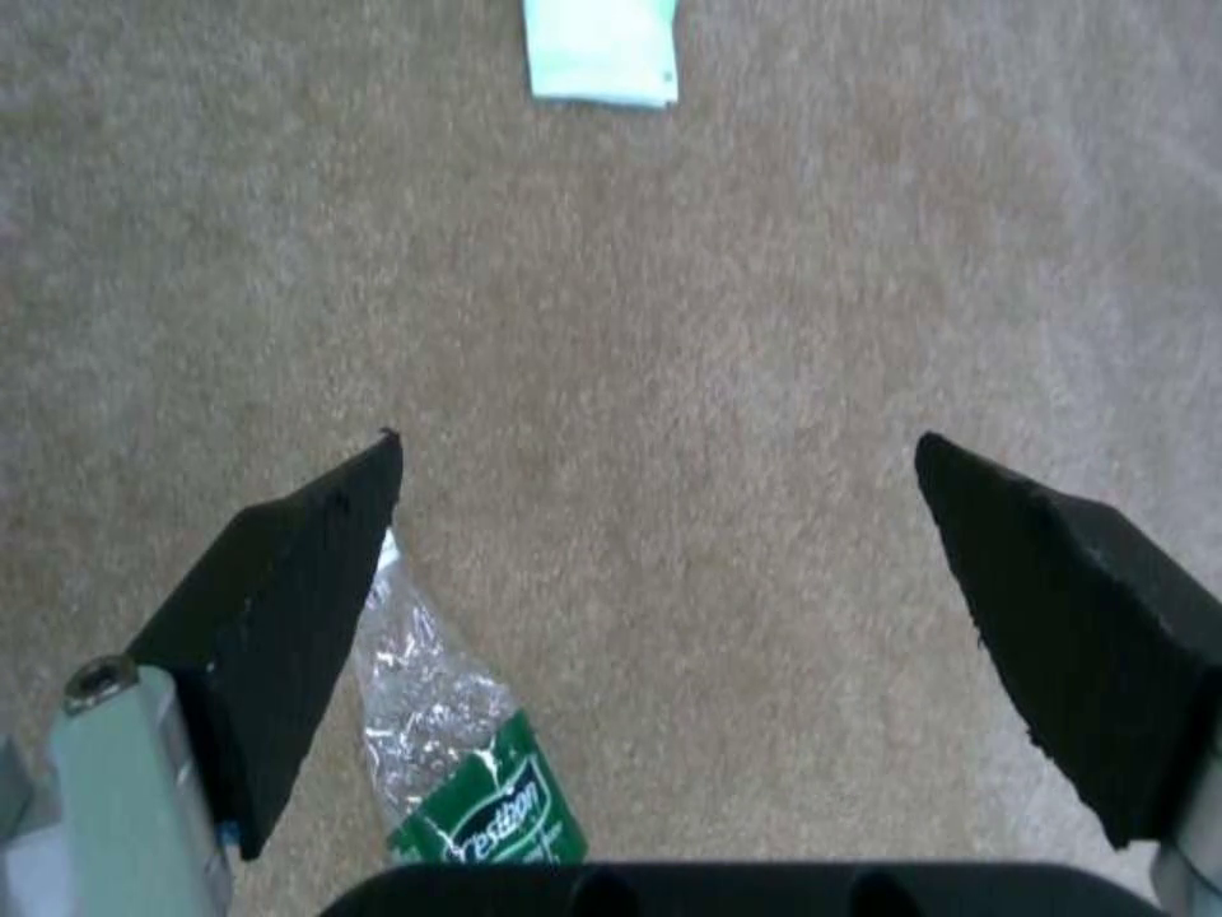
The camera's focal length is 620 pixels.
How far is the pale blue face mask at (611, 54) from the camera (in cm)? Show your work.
Actual size ~ 8.8 cm
Edge pixels: (528, 54), (674, 54)
Size in the image = 674 - 528 = 146 px
Depth = focal length * actual size / size in the image = 620 * 8.8 / 146 = 37.4 cm
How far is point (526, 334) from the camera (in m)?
0.325
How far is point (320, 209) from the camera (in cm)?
29.4
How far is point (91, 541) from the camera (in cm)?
24.9
